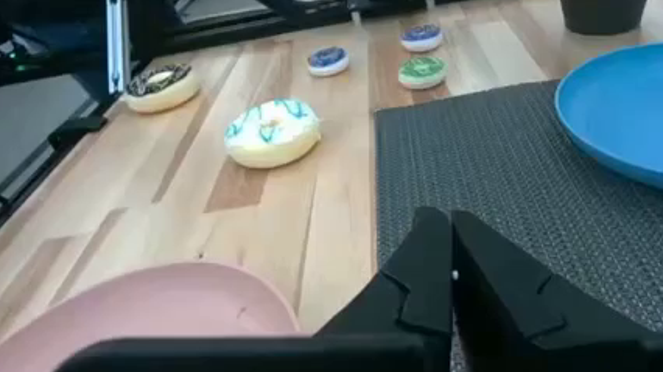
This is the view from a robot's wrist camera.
Find: distance between gripper tips and the pink plate at (185, 299). Measure in cm. Format: JSON -> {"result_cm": 24.9}
Q: lateral offset of the cream donut at (271, 136) from the end effector's fingertips. Measure in cm. Format: JSON Positive means left. -> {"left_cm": 11.6}
How far does the hand need to go straight ahead to be even with the cream donut at (271, 136)? Measure in cm. Format: JSON -> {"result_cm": 30.2}
